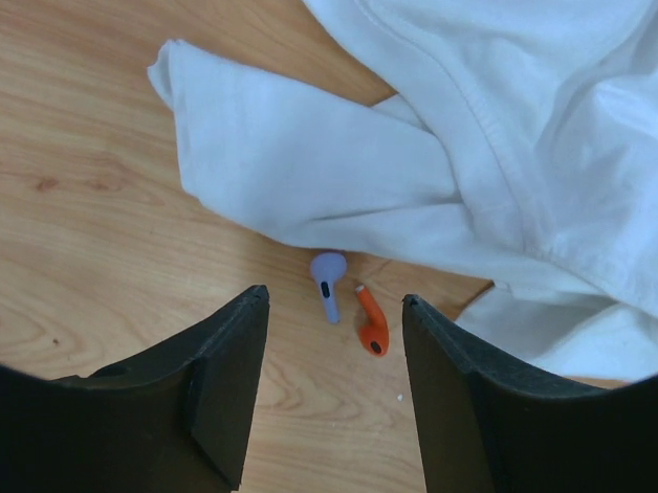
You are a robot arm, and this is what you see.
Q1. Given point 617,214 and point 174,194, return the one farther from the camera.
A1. point 174,194

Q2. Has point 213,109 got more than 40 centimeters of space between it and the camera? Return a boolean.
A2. false

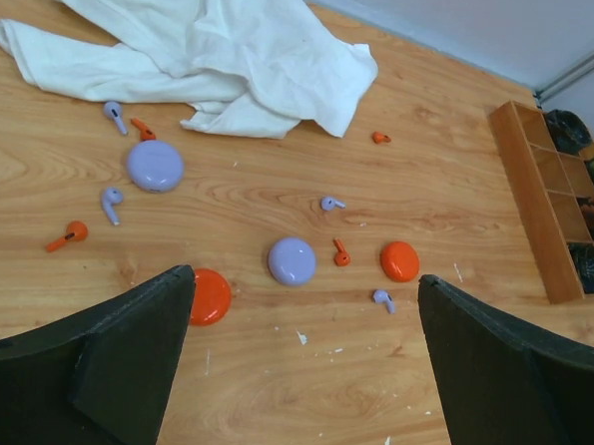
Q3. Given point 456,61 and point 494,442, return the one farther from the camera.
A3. point 456,61

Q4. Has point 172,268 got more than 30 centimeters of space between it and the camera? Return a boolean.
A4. false

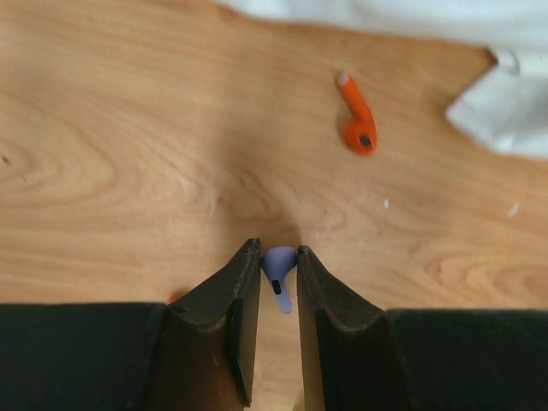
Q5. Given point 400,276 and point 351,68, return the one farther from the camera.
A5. point 400,276

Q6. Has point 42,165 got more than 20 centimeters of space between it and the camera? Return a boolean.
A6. false

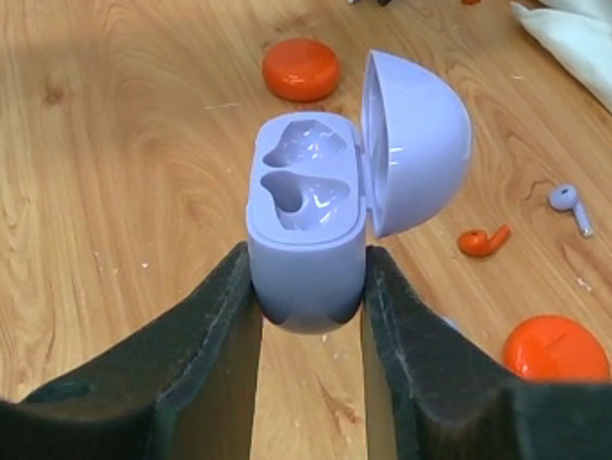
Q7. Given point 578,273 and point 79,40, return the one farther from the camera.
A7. point 79,40

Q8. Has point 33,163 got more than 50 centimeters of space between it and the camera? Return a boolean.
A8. false

